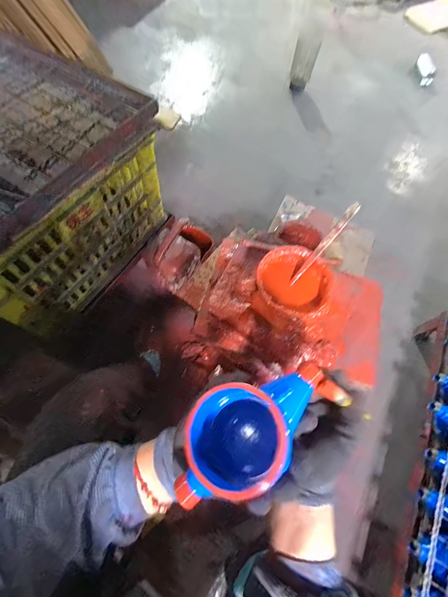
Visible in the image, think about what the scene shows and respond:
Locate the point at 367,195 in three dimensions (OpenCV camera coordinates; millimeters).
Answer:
(691, -498, 1322)

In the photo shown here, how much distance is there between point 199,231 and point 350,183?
3.028 ft

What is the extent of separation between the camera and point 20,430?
623mm

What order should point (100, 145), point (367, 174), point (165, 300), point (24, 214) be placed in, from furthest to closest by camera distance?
point (367, 174), point (165, 300), point (100, 145), point (24, 214)

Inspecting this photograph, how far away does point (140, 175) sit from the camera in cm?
71.8

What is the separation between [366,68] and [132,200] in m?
2.121

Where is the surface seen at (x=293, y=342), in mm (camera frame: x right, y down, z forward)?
(133, 84, 525)

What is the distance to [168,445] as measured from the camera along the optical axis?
10.88 inches

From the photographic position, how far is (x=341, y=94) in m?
1.729

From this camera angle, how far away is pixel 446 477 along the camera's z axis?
1.902 feet

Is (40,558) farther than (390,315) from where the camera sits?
No

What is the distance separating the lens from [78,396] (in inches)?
28.16

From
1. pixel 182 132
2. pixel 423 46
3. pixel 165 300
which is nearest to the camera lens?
pixel 165 300

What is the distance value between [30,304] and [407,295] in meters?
1.148

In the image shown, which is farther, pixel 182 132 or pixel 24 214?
pixel 182 132

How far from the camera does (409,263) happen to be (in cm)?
119.7

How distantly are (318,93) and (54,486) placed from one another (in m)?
2.167

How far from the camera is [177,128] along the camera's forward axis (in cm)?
155.6

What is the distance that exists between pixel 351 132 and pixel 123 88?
4.319 ft

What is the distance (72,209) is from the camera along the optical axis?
22.86 inches

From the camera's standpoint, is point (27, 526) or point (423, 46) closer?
point (27, 526)

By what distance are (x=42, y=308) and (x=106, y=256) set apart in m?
0.230

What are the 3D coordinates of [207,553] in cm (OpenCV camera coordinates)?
(-4.2, 65.2, 70.1)
